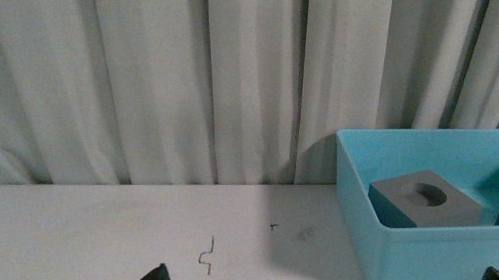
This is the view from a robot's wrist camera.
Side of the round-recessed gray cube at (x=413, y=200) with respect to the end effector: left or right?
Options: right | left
right
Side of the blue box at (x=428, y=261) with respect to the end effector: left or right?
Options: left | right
right
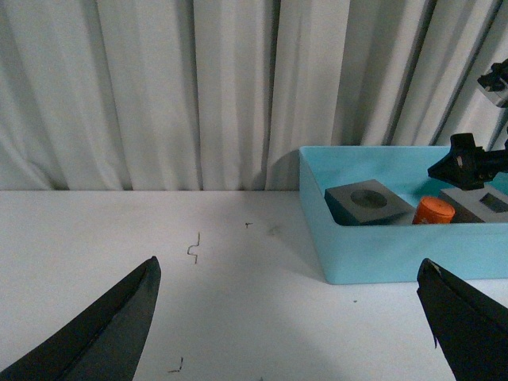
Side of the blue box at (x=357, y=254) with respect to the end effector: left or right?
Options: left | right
right
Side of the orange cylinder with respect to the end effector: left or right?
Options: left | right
right
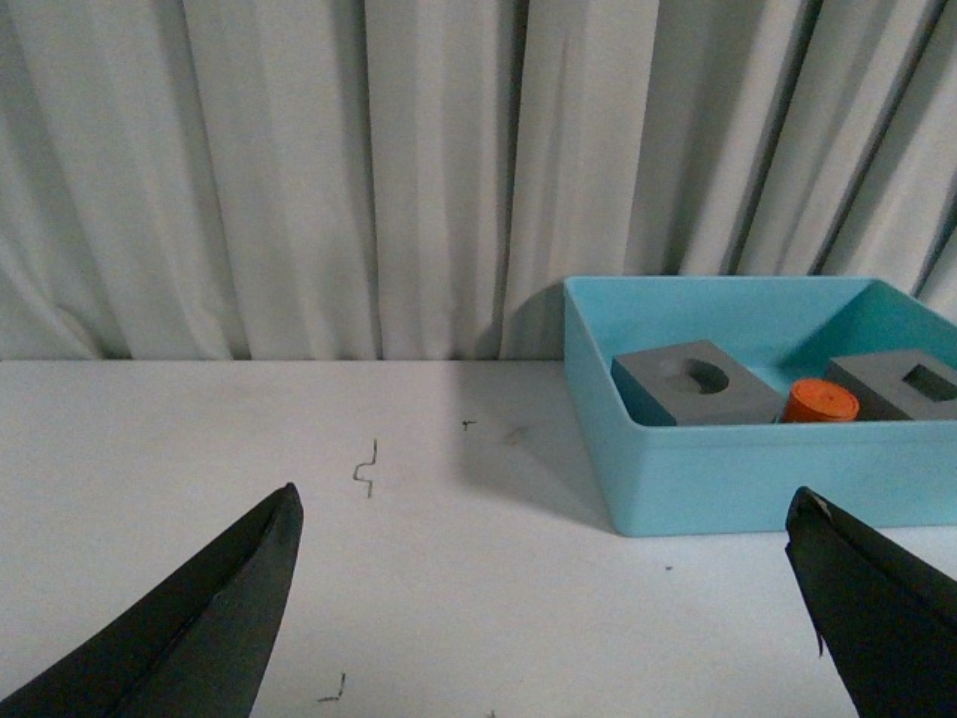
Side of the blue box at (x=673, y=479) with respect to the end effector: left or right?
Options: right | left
right
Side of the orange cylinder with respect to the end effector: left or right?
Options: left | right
right
